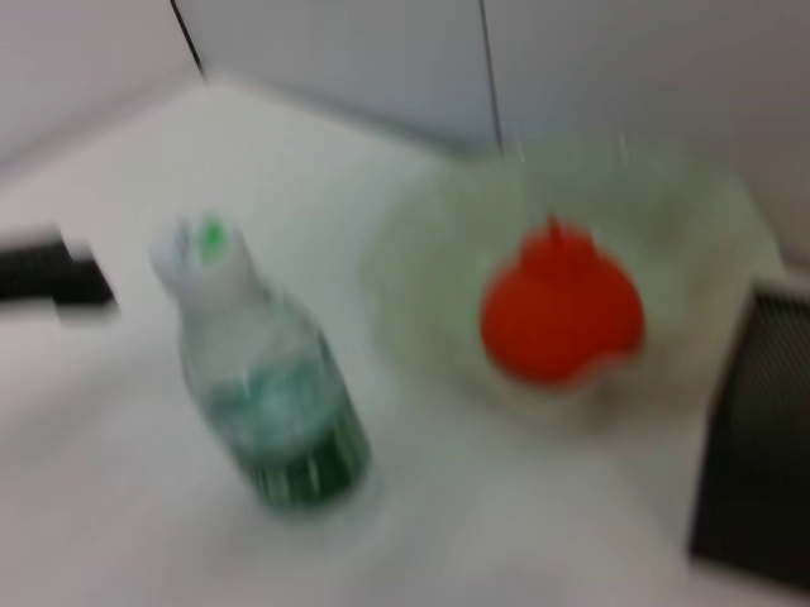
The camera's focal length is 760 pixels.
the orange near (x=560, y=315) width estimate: 8 centimetres
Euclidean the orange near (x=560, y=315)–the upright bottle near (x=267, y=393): 16 centimetres
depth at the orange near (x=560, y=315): 39 centimetres
